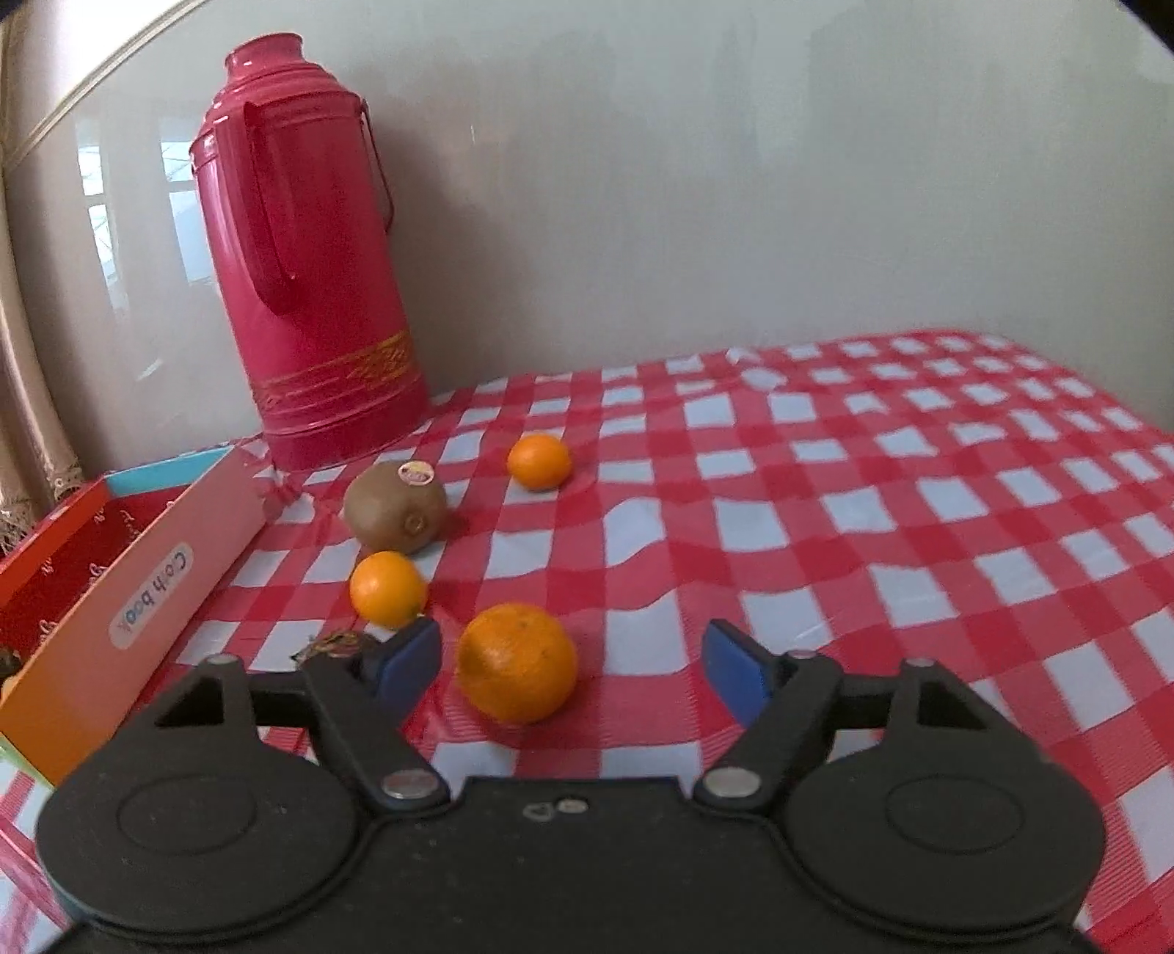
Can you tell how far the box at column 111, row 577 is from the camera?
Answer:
It's roughly 195 mm from the lens.
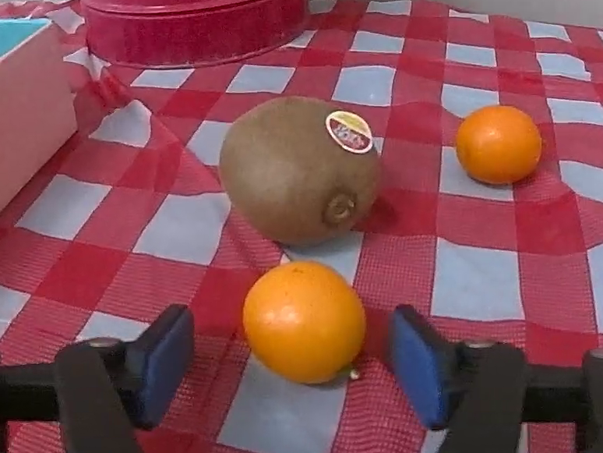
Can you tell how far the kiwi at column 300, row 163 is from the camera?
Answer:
It's roughly 189 mm from the lens.
